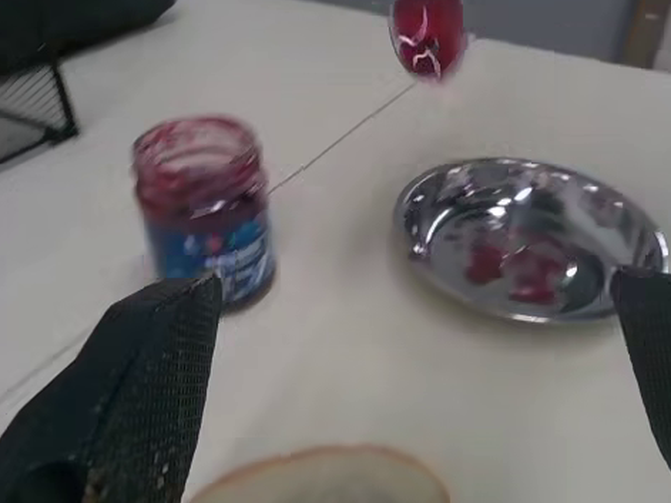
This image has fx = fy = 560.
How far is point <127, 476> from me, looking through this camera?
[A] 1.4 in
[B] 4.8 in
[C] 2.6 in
[C] 2.6 in
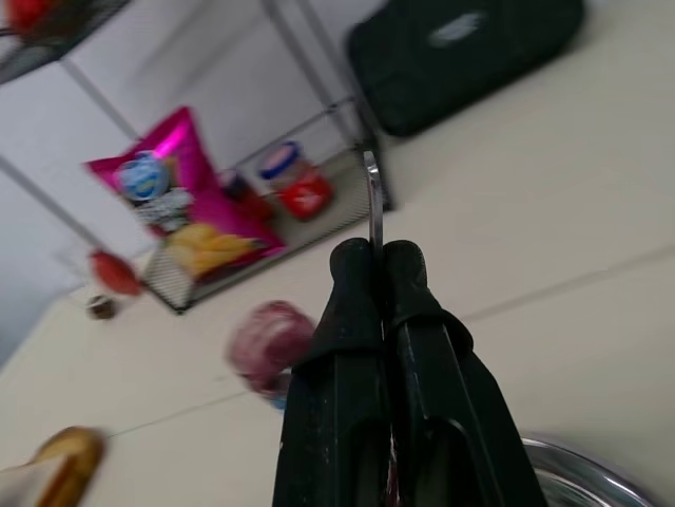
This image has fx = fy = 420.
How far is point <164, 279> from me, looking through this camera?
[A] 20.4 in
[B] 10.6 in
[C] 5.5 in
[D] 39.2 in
[A] 20.4 in
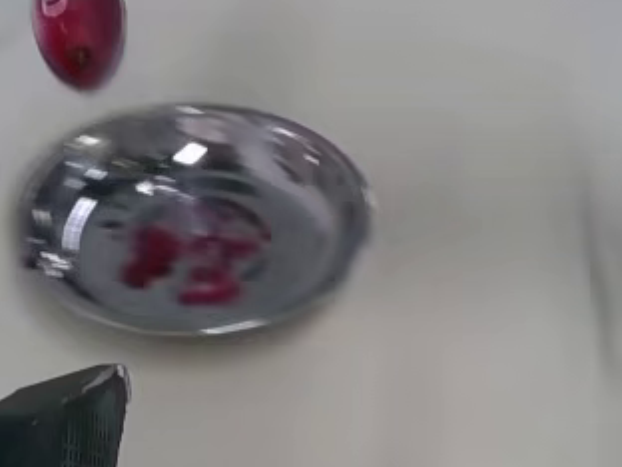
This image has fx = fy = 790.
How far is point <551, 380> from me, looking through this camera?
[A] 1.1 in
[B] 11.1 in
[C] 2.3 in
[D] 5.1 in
[B] 11.1 in
